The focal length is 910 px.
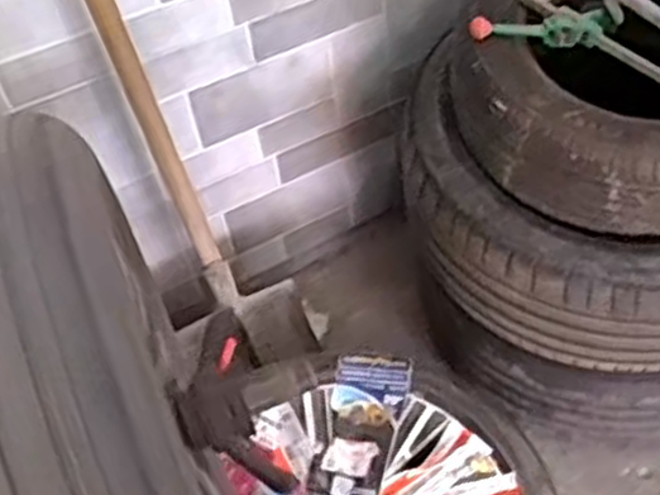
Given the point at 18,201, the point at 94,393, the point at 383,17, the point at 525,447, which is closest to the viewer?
the point at 94,393

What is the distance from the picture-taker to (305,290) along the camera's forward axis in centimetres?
188.8

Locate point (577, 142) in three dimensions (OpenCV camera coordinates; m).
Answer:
(0.329, -0.140, 1.169)

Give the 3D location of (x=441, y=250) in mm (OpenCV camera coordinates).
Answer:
(175, 4, 1392)

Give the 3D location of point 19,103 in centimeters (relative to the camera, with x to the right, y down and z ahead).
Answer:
(-42.0, -20.0, 135.1)

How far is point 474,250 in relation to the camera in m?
1.316

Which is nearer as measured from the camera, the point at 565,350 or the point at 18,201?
the point at 18,201

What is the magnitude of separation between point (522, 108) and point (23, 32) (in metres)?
0.670

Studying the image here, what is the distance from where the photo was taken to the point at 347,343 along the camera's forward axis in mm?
1841

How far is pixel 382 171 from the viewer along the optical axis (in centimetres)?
179.9

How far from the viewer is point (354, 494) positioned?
1.340m

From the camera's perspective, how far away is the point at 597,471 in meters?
1.530

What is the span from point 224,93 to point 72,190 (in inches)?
31.69

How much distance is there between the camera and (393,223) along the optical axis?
1.846m

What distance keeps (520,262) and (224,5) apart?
0.583 meters

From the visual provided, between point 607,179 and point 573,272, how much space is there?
14.3 cm

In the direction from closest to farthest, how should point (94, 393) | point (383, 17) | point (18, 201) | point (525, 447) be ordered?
point (94, 393), point (18, 201), point (525, 447), point (383, 17)

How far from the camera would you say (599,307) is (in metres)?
1.213

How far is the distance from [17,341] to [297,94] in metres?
0.999

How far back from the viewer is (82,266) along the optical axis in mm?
682

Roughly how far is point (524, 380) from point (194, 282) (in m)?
0.605

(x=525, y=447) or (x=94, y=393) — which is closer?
(x=94, y=393)

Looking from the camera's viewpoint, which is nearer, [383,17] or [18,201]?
[18,201]
